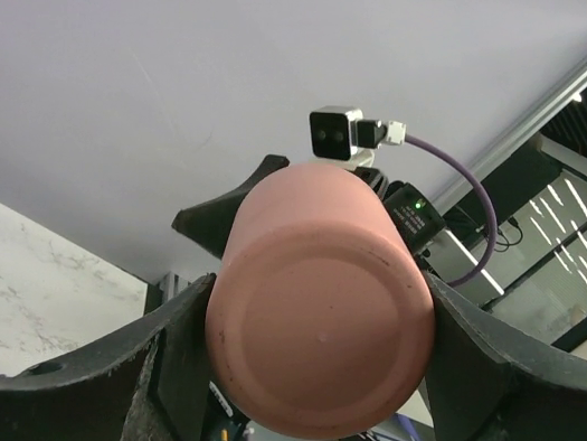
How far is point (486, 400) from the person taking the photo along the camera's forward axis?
7.7cm

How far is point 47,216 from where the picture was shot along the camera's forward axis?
2.264 ft

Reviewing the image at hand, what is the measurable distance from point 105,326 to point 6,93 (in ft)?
1.127

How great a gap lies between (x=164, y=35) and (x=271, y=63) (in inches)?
6.05

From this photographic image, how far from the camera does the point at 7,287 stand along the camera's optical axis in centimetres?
53.7

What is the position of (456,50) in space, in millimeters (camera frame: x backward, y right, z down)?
(-723, 276, -286)

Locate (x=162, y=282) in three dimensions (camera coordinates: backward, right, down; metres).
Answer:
(-0.806, -0.235, 0.112)

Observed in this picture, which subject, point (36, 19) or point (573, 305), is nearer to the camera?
point (36, 19)

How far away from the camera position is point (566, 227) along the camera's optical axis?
14.331 ft

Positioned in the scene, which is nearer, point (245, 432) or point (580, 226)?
point (245, 432)

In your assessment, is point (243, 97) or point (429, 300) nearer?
point (429, 300)

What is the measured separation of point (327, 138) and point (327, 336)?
0.281 m

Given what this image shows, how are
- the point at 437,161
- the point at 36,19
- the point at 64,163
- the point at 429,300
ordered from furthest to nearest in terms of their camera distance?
the point at 437,161, the point at 64,163, the point at 36,19, the point at 429,300

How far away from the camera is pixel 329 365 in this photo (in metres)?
0.113

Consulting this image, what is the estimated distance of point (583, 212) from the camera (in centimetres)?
432.8

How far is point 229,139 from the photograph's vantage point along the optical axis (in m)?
0.717

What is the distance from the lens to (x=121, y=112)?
0.662m

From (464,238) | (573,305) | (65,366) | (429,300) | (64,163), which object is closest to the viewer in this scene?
(65,366)

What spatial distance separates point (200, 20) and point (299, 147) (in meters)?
0.243

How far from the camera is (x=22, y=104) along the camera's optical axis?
63.1 cm

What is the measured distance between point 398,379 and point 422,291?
0.083ft

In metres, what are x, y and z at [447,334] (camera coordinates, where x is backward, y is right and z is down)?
(-0.101, 0.037, 0.027)
